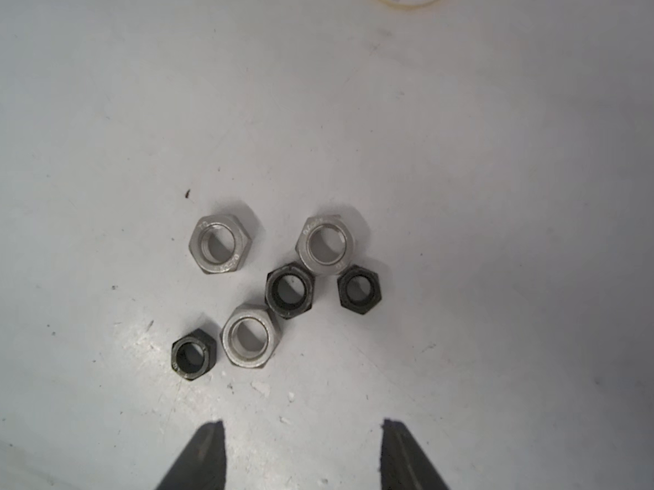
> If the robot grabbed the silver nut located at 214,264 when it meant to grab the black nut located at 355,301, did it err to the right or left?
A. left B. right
A
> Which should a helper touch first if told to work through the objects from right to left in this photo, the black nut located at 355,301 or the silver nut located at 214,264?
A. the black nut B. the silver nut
A
